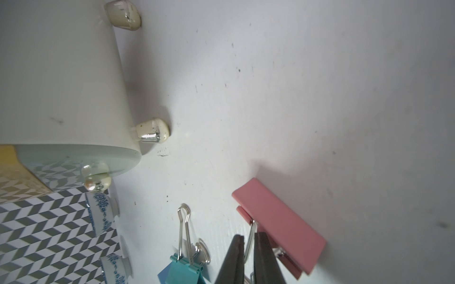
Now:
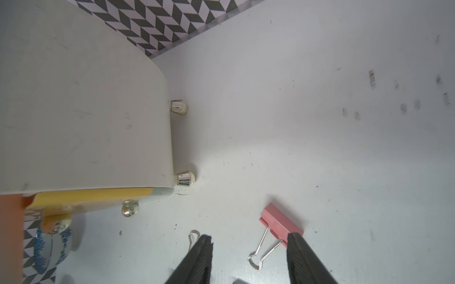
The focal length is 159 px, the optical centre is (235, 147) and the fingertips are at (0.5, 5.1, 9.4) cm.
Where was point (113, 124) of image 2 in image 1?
out of view
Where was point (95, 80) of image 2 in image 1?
out of view
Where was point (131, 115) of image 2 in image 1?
out of view
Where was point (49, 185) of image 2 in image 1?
out of view
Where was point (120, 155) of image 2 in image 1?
out of view
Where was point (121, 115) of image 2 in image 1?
out of view
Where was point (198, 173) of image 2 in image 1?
[172, 119]
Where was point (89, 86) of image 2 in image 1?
out of view
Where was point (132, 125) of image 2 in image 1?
out of view
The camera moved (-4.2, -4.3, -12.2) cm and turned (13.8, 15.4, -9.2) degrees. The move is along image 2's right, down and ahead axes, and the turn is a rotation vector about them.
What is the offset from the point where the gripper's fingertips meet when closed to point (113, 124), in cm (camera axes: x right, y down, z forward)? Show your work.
Match in image 1: out of view, so can't triangulate
Depth by eye ≈ 14.8 cm
Right of the camera = (x − centre x) × depth / focal length = (113 − 235) × 14.8 / 159 = -11.4 cm
Down from the camera = (y − centre y) × depth / focal length = (124 − 147) × 14.8 / 159 = -2.1 cm
Offset = (right, down, depth) − fingertips = (-11.4, -2.1, 14.8) − (0.5, 5.1, 9.4) = (-11.9, -7.2, 5.4) cm
Would the fingertips close on that exact spot? no
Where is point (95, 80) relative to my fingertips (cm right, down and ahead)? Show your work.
Match in image 1: out of view, so can't triangulate
Depth by eye ≈ 14.2 cm
Right of the camera ≈ -12.6 cm
Down from the camera ≈ -5.6 cm
Offset = (right, down, depth) − fingertips = (-12.6, -5.6, 14.2) − (0.5, 5.1, 9.4) = (-13.1, -10.7, 4.8) cm
Would the fingertips close on that exact spot? no
